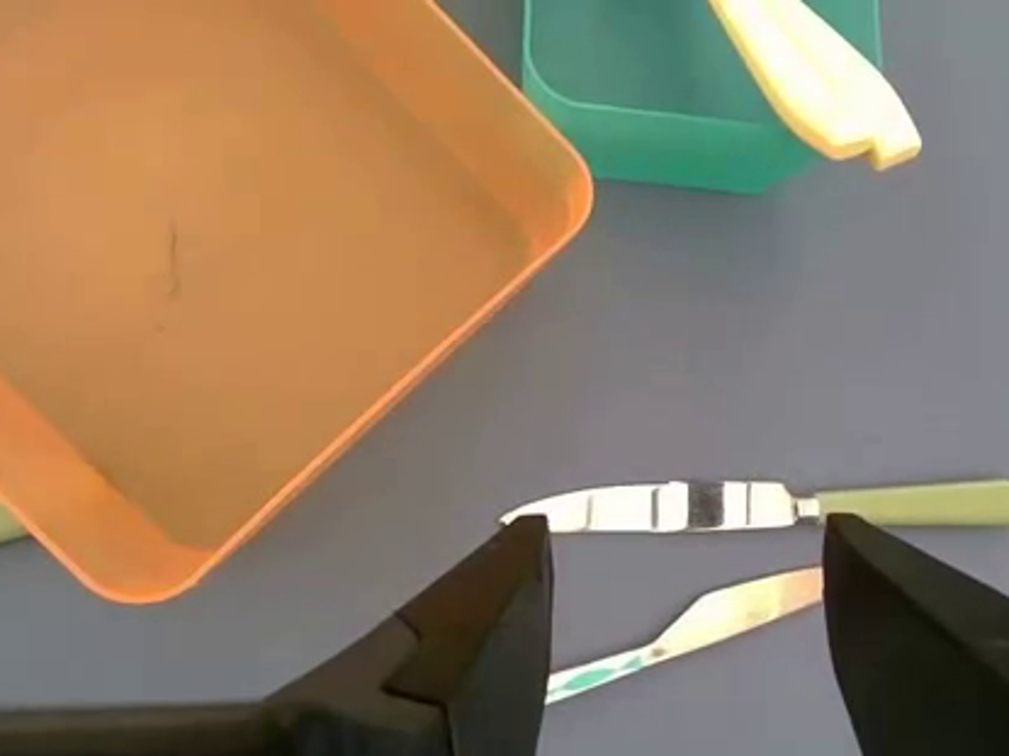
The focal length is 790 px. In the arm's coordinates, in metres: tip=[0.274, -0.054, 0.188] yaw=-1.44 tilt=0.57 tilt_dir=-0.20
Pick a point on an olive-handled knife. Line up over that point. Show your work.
Olive-handled knife: at (769, 506)
Where the gripper would land: (524, 571)
Gap right in the image ~ 0.099 m
Gap up in the image ~ 0.026 m
Image right, in the arm's axes = (cos(yaw), sin(yaw)) = (cos(-1.44), sin(-1.44)) = (0.130, -0.991)
Image up, in the arm's axes = (-sin(yaw), cos(yaw)) = (0.991, 0.130)
Move = gap right * image right + gap up * image up = 0.099 * (0.130, -0.991) + 0.026 * (0.991, 0.130) = (0.039, -0.095) m
Goal = tip + move = (0.274, -0.054) + (0.039, -0.095) = (0.313, -0.149) m
Length of the move = sqrt(0.039**2 + (-0.095)**2) = 0.103 m
Already lined up (within 0.02 m)? 0.103 >= 0.02, so no
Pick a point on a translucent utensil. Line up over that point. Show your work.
Translucent utensil: at (684, 640)
Where the gripper would land: (524, 571)
Gap right in the image ~ 0.063 m
Gap up in the image ~ -0.026 m
Image right, in the arm's axes = (cos(yaw), sin(yaw)) = (cos(-1.44), sin(-1.44)) = (0.130, -0.991)
Image up, in the arm's axes = (-sin(yaw), cos(yaw)) = (0.991, 0.130)
Move = gap right * image right + gap up * image up = 0.063 * (0.130, -0.991) + (-0.026) * (0.991, 0.130) = (-0.018, -0.066) m
Goal = tip + move = (0.274, -0.054) + (-0.018, -0.066) = (0.256, -0.120) m
Length of the move = sqrt((-0.018)**2 + (-0.066)**2) = 0.068 m
Already lined up (within 0.02 m)? 0.068 >= 0.02, so no
